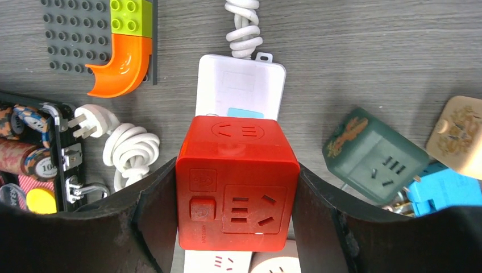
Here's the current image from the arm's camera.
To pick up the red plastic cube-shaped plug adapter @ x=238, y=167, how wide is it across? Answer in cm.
5.7 cm

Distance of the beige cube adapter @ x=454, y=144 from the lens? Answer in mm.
198 mm

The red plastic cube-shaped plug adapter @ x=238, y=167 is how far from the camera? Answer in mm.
114 mm

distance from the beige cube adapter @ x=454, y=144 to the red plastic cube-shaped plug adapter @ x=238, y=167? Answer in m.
0.193 m

